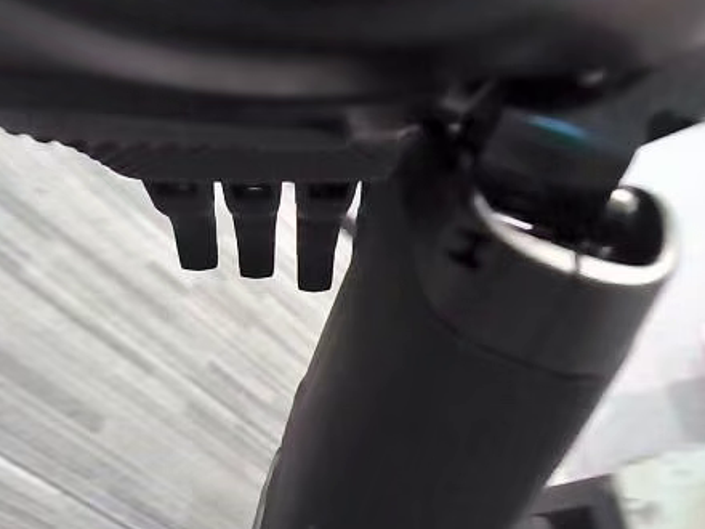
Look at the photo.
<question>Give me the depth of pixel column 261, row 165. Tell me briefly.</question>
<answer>The z-distance from the camera to pixel column 261, row 165 is 7.3 centimeters.</answer>
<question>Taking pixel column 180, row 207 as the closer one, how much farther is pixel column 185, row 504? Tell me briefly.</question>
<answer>The difference in camera distance, pixel column 185, row 504 minus pixel column 180, row 207, is 61.7 centimeters.</answer>
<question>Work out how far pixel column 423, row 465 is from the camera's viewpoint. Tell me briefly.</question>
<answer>Measured from the camera, pixel column 423, row 465 is 7.4 centimeters away.</answer>
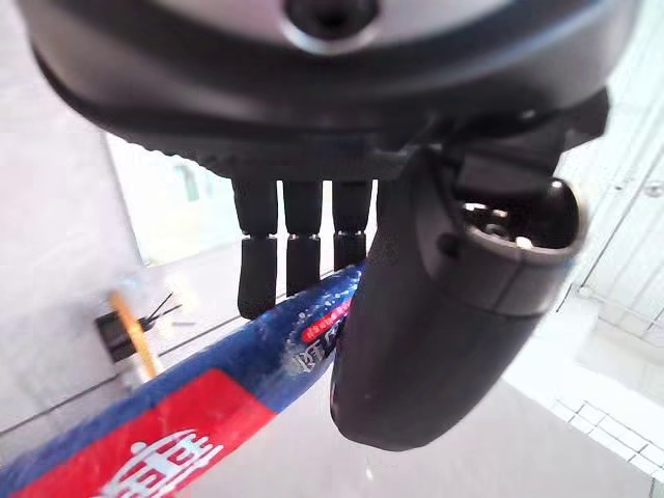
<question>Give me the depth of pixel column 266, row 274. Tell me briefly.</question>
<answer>The z-distance from the camera to pixel column 266, row 274 is 13.7 centimeters.</answer>
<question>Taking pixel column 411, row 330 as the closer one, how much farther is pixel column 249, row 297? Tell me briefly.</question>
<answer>The difference in camera distance, pixel column 249, row 297 minus pixel column 411, row 330, is 7.6 centimeters.</answer>
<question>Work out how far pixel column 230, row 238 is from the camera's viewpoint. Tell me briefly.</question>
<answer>Measured from the camera, pixel column 230, row 238 is 63.9 centimeters away.</answer>
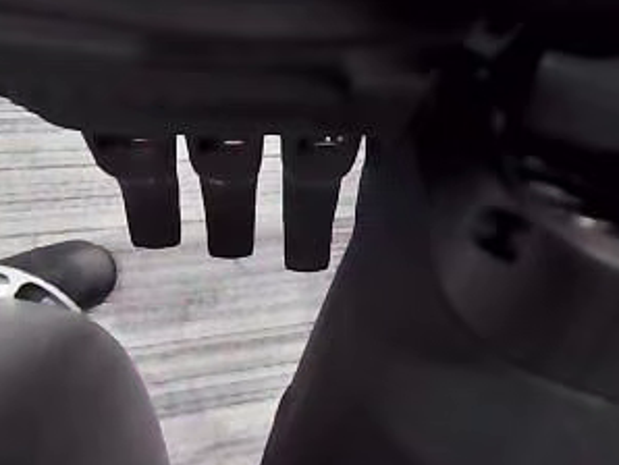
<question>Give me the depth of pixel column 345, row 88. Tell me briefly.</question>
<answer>The z-distance from the camera to pixel column 345, row 88 is 6.3 centimeters.</answer>
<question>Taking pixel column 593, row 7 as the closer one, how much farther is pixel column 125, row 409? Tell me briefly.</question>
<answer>The difference in camera distance, pixel column 125, row 409 minus pixel column 593, row 7, is 5.4 centimeters.</answer>
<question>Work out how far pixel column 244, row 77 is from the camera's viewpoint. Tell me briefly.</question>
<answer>Measured from the camera, pixel column 244, row 77 is 6.3 centimeters away.</answer>
